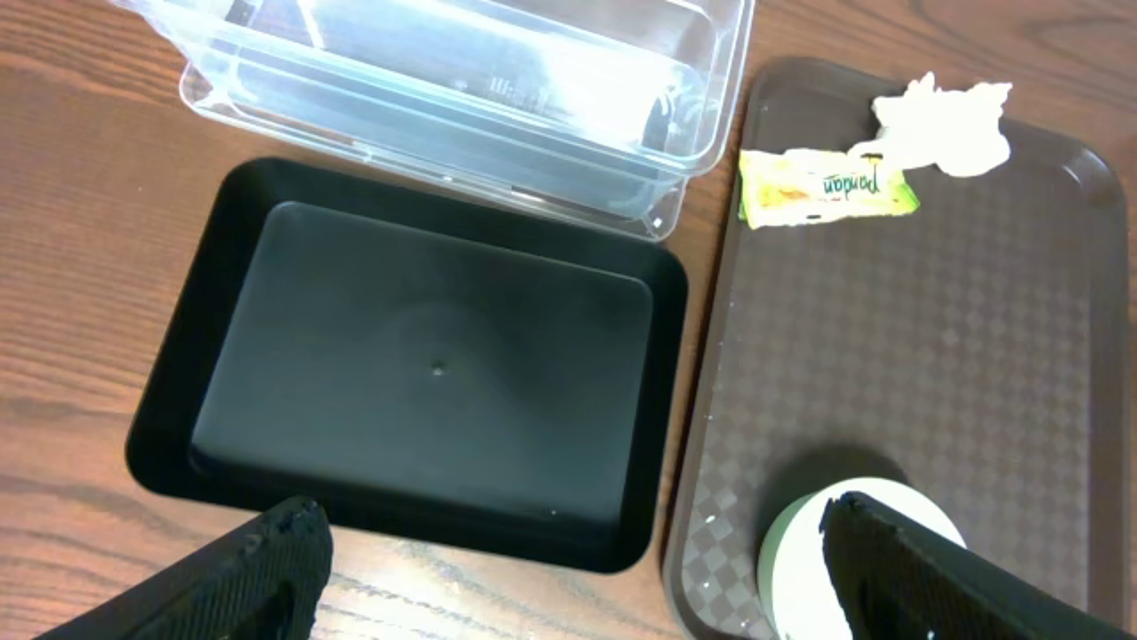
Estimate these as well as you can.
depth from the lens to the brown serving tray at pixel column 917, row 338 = 0.395m.
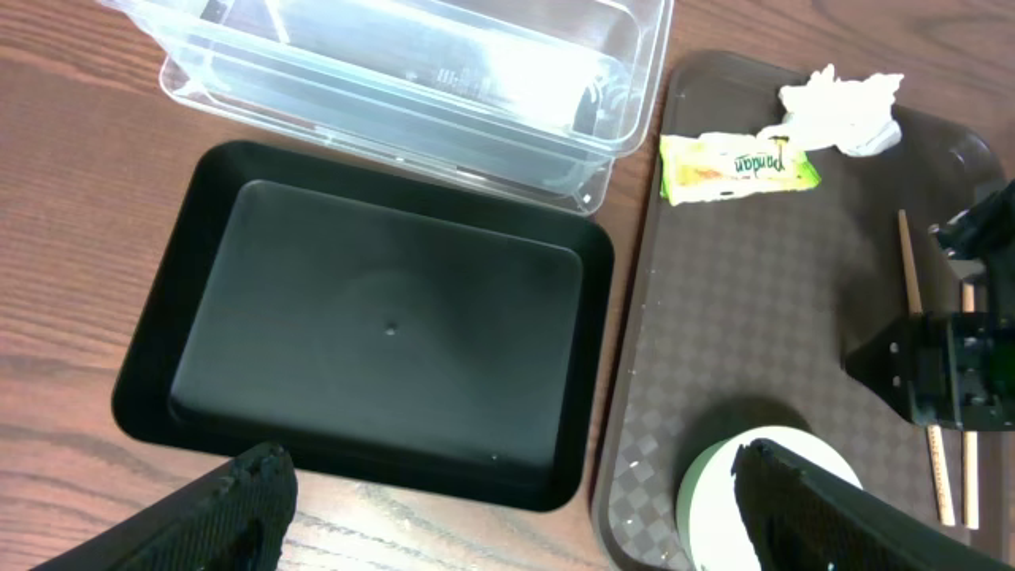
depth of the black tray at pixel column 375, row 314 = 0.345m.
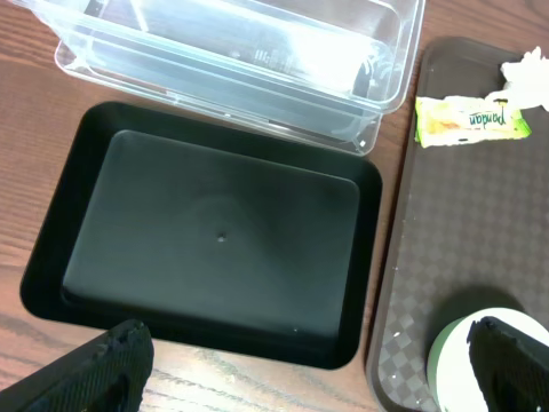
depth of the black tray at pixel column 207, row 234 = 0.344m.
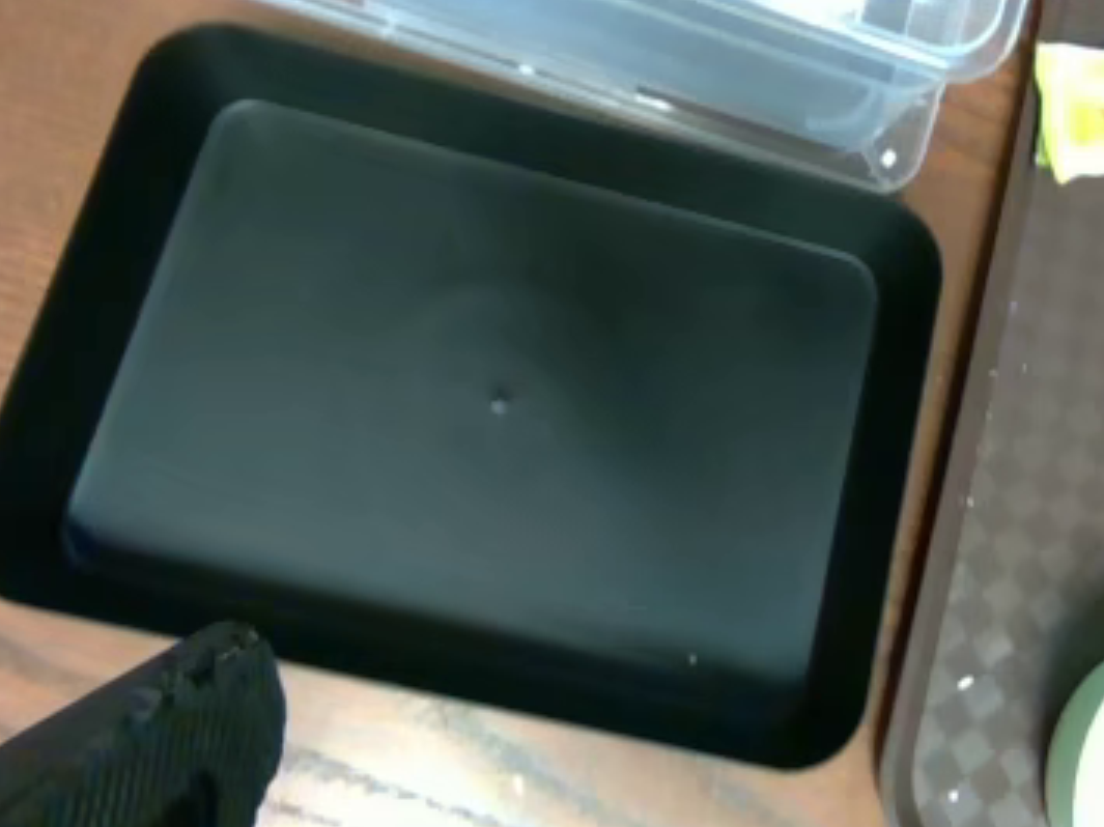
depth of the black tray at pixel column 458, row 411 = 0.343m.
